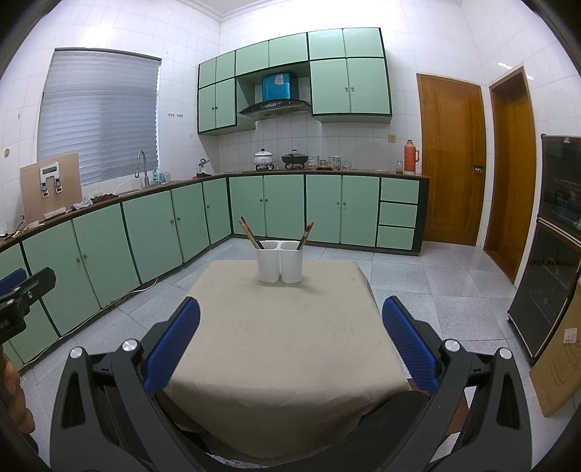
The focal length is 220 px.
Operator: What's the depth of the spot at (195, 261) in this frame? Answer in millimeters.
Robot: About 2061 millimeters.
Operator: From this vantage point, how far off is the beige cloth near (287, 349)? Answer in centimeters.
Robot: About 45.3 centimeters.
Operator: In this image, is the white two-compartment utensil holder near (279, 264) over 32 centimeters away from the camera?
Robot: Yes.
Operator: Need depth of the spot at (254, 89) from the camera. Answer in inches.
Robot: About 98.1 inches.
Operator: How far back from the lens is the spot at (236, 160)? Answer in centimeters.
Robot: About 295.4 centimeters.
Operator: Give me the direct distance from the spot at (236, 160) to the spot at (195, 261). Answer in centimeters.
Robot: About 161.3 centimeters.
